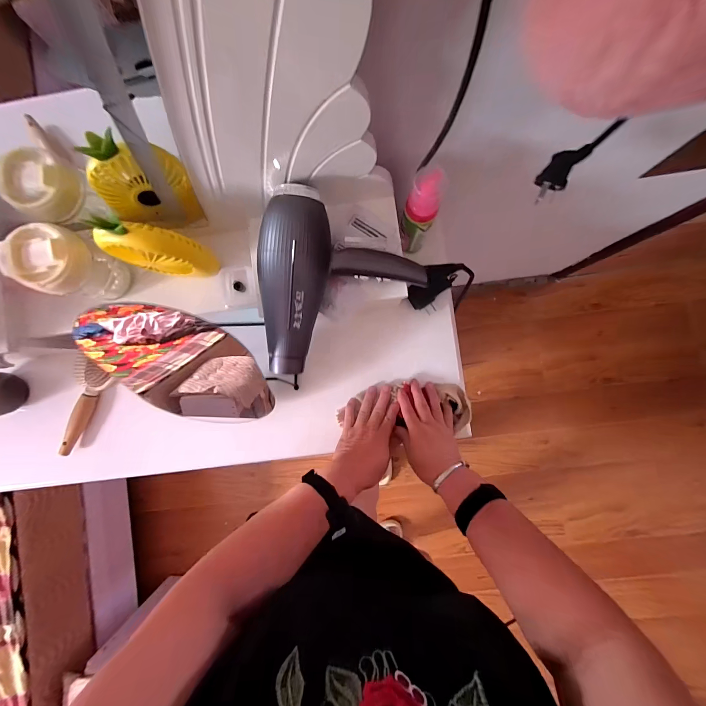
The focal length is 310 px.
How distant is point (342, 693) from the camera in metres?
0.20

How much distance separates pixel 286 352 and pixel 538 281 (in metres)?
1.01

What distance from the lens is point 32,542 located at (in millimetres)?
826

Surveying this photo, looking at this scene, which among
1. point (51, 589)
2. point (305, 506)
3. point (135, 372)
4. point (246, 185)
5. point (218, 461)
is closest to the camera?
point (246, 185)

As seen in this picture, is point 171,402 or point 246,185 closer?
point 246,185

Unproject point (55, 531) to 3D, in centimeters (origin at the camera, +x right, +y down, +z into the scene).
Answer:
(-84.8, 51.0, 88.5)

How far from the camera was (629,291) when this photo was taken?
0.95 metres

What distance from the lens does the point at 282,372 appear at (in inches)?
14.92

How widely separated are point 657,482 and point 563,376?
38.3 centimetres

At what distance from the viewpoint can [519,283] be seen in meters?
1.07

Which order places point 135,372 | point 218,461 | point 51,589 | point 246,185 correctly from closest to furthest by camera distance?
point 246,185 → point 218,461 → point 51,589 → point 135,372

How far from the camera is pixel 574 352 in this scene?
3.421ft

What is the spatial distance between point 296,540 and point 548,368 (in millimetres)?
1034

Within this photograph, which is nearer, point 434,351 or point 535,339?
point 434,351

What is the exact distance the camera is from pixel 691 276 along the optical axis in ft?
2.92

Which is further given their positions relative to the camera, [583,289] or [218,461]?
[583,289]

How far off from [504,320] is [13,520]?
151.5cm

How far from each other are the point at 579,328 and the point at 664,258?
0.909 feet

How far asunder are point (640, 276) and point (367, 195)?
1.00 meters

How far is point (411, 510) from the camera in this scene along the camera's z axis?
3.602 feet

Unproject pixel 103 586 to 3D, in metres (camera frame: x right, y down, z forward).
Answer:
(-0.811, 0.757, 1.007)

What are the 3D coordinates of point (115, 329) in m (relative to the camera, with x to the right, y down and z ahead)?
(-1.206, -0.119, 1.574)

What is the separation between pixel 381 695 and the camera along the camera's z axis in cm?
19.5
